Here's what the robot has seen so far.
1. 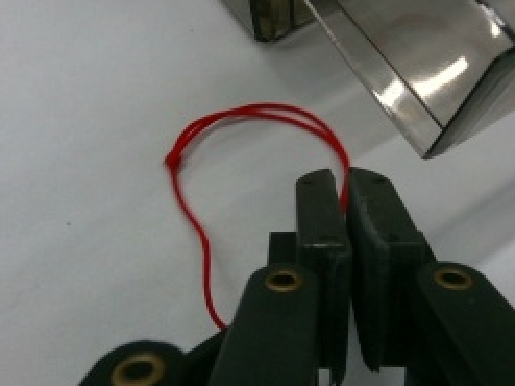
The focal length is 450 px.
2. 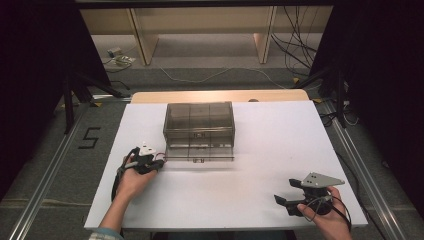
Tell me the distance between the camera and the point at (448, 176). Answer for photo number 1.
Depth: 11.5 centimeters.
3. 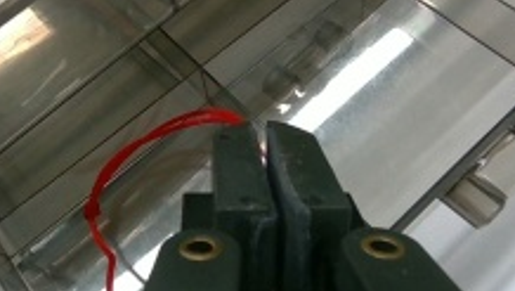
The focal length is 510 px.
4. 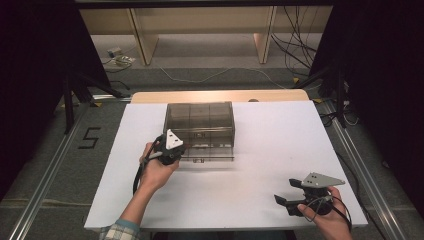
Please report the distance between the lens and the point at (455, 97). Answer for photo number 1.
Roughly 6.8 centimeters.
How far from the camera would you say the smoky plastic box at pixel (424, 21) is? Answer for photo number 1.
6.9 centimeters or so.
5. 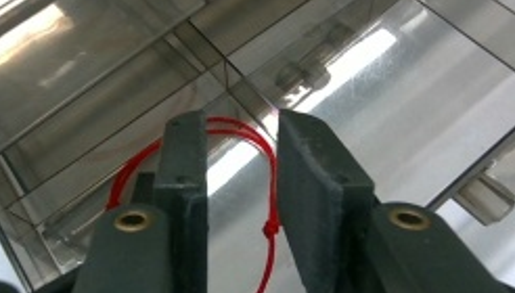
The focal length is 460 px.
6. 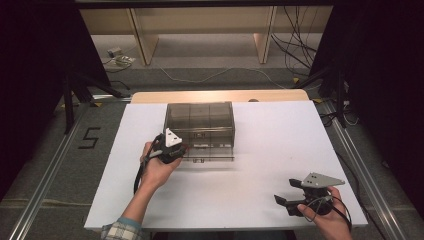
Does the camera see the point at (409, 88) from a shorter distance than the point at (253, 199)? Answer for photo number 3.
nope
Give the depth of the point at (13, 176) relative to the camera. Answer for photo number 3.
The point at (13, 176) sits about 18.7 centimeters away.
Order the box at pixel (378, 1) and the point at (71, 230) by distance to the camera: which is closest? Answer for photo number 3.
The point at (71, 230), by the look of it.
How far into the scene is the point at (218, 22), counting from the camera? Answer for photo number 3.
That's 21.4 centimeters.
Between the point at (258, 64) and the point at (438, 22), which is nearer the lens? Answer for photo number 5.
The point at (258, 64) is nearer.
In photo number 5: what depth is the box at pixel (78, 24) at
9.4 centimeters.
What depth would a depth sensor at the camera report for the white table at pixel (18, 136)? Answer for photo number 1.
Looks like 13.1 centimeters.
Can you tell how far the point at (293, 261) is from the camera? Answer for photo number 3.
Roughly 7.9 centimeters from the viewpoint.
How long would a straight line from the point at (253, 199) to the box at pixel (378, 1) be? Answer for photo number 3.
Roughly 14.8 centimeters.
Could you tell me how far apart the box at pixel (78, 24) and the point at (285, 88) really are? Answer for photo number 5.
Approximately 10.2 centimeters.
